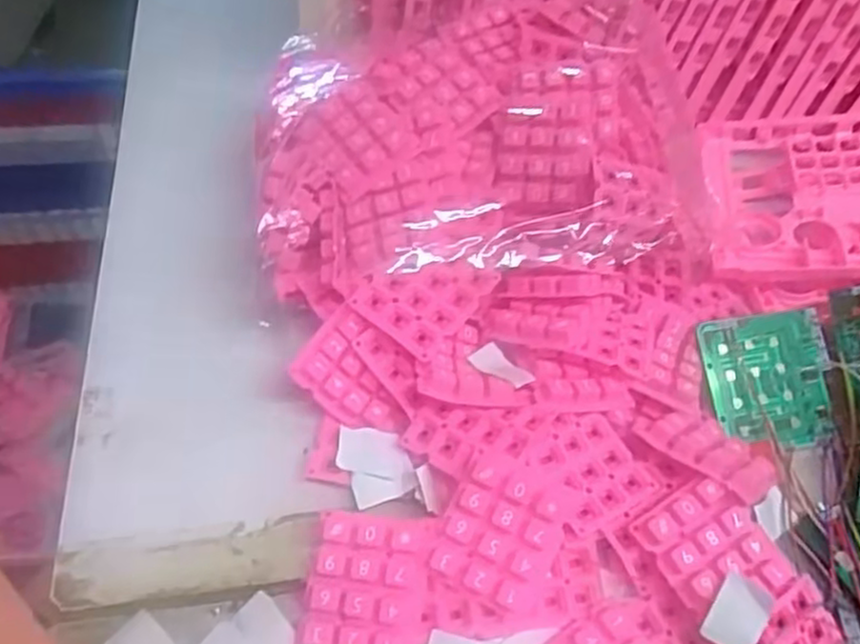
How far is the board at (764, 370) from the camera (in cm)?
38.7
